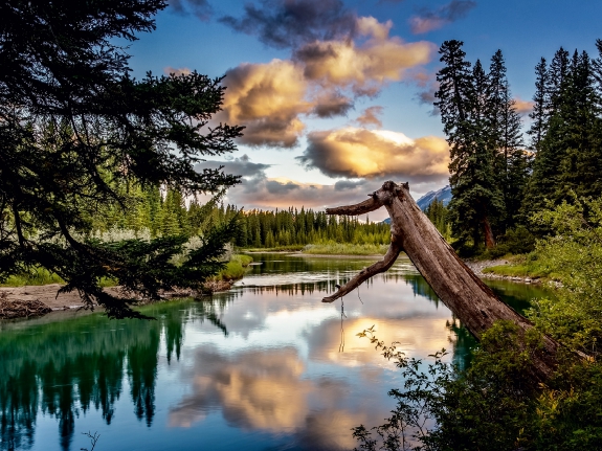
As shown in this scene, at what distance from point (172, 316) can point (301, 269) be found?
96.4 feet

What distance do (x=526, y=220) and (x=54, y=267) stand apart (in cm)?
3866

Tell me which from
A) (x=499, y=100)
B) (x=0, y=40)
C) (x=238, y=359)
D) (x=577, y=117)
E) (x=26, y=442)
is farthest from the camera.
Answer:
(x=499, y=100)

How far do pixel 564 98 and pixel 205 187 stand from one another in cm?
3733

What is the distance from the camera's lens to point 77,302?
2489 centimetres

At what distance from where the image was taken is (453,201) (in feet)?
115

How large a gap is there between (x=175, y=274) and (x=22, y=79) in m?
2.86

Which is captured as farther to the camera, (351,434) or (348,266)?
(348,266)

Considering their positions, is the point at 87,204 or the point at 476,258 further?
the point at 476,258

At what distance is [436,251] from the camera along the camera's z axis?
6.50 metres

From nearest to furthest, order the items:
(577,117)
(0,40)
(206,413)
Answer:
(0,40) < (206,413) < (577,117)

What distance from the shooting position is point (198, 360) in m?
15.2

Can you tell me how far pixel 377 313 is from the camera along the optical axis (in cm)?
2358

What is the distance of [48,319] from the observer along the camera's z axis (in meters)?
20.8

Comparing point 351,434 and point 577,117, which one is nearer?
point 351,434

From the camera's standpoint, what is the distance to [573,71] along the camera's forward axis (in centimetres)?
3717

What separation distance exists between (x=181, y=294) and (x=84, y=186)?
2348cm

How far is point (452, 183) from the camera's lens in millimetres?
35538

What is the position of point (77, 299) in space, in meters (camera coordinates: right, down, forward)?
(-11.94, 3.98, 25.19)

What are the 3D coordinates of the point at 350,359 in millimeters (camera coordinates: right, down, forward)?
(1515, 4171, 14958)

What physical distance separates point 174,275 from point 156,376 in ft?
28.1

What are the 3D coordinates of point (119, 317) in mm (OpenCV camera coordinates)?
(-2322, 1180, 6047)

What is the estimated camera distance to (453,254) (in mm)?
6631
